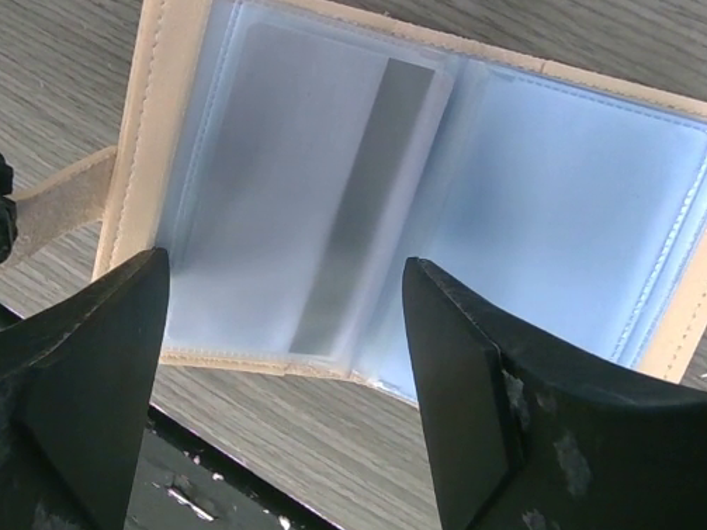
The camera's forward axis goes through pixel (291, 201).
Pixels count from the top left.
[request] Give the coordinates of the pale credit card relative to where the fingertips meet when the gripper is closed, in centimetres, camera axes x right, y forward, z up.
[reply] (0.1, -0.2, 2.6)
